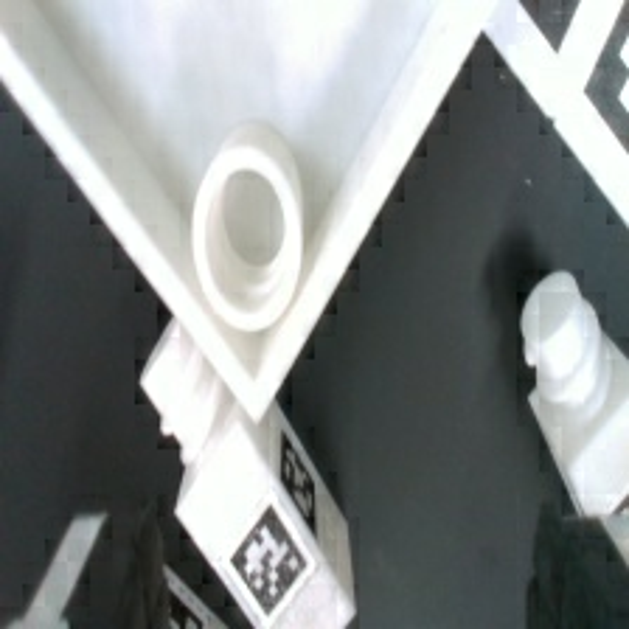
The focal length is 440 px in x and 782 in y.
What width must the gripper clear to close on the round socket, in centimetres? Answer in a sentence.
It's about 3.3 cm across.
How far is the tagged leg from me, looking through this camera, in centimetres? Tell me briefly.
16.4 cm, roughly.
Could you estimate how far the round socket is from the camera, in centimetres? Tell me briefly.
About 16.3 cm.
